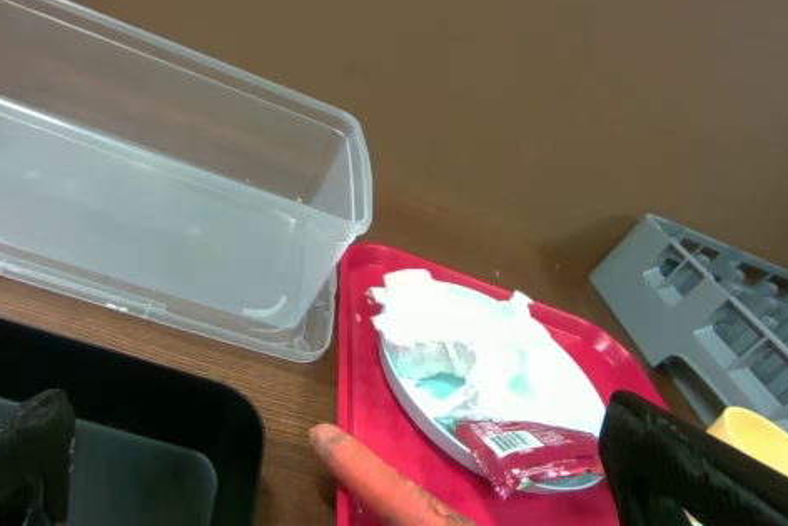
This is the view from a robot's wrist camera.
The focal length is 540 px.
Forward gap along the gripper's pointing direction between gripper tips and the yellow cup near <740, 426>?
17.4 cm
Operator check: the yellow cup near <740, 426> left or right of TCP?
right
